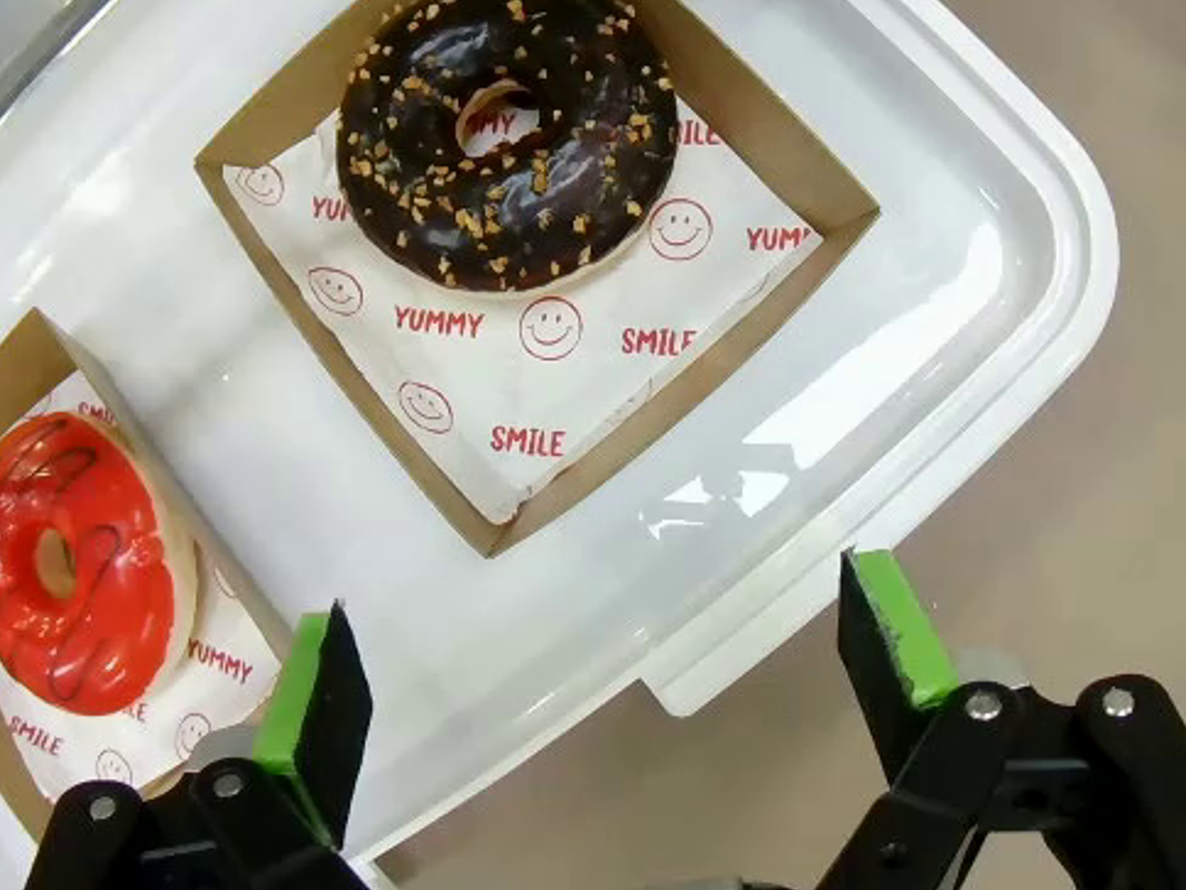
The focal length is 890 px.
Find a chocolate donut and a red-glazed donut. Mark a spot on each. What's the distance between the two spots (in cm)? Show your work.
Chocolate donut: at (508, 219), depth ≈ 21.3 cm
Red-glazed donut: at (89, 646), depth ≈ 21.8 cm
Offset in the image plane ≈ 17.1 cm
Depth offset = 21.8 − 21.3 = 0.5 cm
Distance = √(offset in the image plane² + depth offset²) = √(17.1² + 0.5²) = 17.1 cm
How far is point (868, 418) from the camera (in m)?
0.222
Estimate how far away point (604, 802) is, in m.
0.229
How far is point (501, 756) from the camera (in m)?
0.216
